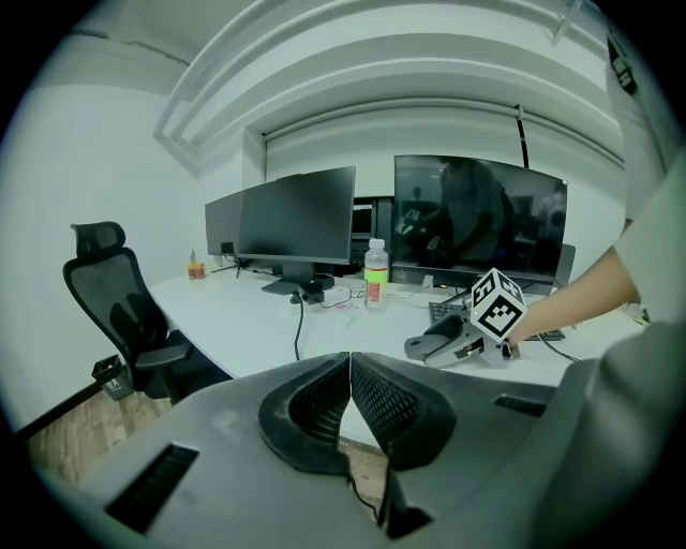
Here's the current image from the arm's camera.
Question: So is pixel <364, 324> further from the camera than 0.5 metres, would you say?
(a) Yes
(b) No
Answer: b

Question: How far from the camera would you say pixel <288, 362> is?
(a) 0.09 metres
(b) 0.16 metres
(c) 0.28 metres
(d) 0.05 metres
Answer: c

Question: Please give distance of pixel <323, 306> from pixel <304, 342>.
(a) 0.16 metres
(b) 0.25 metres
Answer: a

